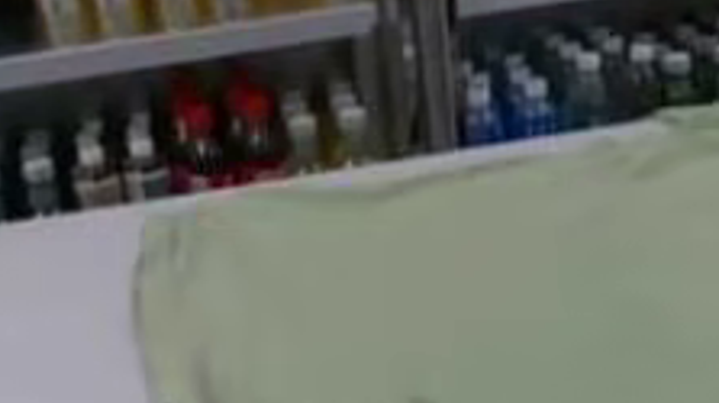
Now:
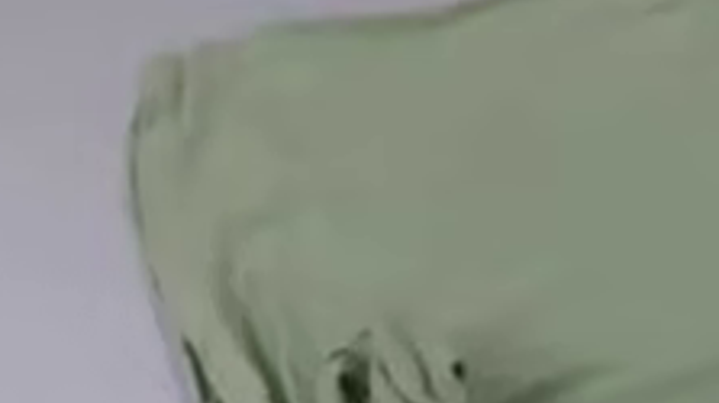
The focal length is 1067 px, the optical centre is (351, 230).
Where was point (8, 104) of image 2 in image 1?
out of view
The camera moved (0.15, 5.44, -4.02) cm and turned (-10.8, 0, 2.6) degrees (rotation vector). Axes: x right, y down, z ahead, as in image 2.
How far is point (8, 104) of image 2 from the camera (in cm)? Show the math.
In image 1: out of view, so can't triangulate
Estimated depth ~ 48.2 cm
